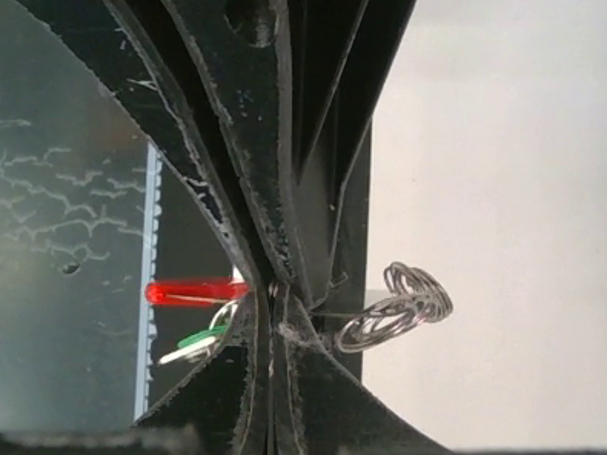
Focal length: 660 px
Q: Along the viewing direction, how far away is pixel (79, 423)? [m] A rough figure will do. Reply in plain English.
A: From the viewpoint of this photo, pixel (79, 423) is 0.49 m away.
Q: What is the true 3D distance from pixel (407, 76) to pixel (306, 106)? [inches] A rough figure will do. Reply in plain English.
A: The 3D distance between pixel (407, 76) and pixel (306, 106) comes to 14 in.
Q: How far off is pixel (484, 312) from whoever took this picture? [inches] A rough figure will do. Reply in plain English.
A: From the viewpoint of this photo, pixel (484, 312) is 18 in away.
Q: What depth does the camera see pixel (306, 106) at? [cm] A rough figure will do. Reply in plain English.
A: The distance between the lens and pixel (306, 106) is 13 cm.
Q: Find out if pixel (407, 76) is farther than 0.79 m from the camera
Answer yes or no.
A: no
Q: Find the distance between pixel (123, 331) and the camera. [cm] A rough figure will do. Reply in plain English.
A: The camera sees pixel (123, 331) at a depth of 49 cm.
